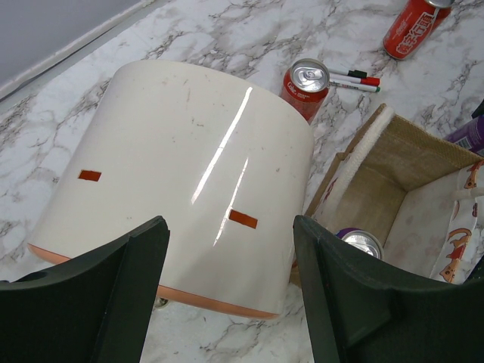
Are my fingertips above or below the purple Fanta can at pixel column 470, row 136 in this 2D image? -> below
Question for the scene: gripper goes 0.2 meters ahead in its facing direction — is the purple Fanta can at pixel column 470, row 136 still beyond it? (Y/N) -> Y
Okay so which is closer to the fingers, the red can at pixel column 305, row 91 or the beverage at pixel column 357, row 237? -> beverage
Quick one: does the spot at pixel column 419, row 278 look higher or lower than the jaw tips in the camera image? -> lower
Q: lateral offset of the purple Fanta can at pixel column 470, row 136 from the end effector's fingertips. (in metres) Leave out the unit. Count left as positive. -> -0.331
